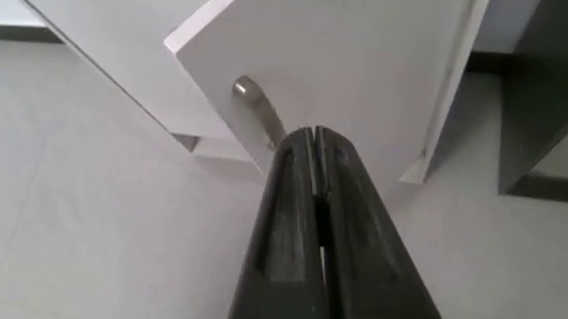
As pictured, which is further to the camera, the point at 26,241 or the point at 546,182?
the point at 26,241

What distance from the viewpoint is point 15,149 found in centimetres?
126.1

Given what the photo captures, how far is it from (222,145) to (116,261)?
0.390 metres

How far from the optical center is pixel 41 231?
1169 millimetres

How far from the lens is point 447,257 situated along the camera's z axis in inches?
36.26

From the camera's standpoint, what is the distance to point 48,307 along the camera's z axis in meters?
1.116

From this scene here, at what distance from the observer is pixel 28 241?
1.173m

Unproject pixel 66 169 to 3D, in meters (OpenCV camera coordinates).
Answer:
(-0.589, 0.028, 1.201)

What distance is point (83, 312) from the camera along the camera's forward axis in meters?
1.091

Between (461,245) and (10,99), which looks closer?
(461,245)

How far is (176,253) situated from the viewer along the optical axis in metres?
1.064

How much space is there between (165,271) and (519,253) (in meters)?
0.779

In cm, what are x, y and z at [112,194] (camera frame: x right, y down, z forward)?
(-44.4, 9.0, 114.5)

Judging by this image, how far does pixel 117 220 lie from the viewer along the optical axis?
112.1cm

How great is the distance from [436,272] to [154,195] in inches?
26.87

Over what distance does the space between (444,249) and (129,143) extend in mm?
814

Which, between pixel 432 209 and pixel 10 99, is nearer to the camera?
pixel 432 209
